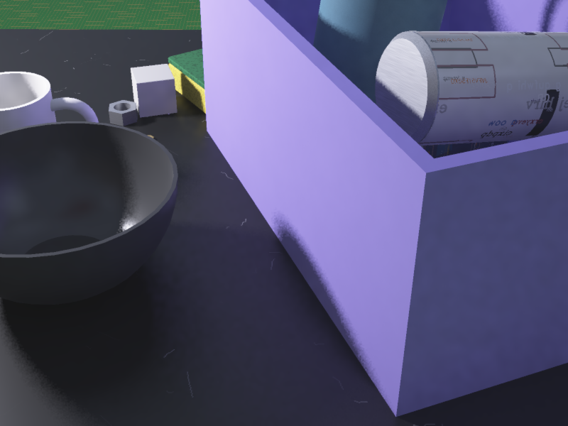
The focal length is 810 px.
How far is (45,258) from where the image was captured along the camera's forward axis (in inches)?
19.22

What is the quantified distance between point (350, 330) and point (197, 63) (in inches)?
15.62

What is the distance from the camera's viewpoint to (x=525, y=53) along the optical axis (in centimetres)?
46.8

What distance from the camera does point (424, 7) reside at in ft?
1.82

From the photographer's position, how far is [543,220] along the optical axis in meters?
0.44

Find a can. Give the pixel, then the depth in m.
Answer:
(475, 85), 0.451 m

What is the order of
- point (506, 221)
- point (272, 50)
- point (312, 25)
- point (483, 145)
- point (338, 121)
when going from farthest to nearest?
point (312, 25) → point (483, 145) → point (272, 50) → point (338, 121) → point (506, 221)

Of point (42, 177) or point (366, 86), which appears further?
point (42, 177)

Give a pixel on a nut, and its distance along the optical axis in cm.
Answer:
[123, 113], 77.3 cm

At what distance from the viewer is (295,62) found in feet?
1.70

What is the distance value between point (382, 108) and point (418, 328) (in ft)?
0.44

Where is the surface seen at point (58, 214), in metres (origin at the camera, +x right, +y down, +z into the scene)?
(-0.176, 0.001, 0.634)

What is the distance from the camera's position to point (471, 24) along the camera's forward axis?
0.77 meters

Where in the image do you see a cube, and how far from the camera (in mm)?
(154, 90), 783 mm

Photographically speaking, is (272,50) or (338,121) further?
(272,50)

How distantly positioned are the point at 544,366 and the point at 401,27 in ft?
0.80

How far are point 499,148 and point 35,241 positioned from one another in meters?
0.37

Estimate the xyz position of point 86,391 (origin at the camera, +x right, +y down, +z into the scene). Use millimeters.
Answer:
(-121, 110, 498)

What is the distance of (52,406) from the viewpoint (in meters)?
0.49

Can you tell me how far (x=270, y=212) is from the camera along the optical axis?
636 mm
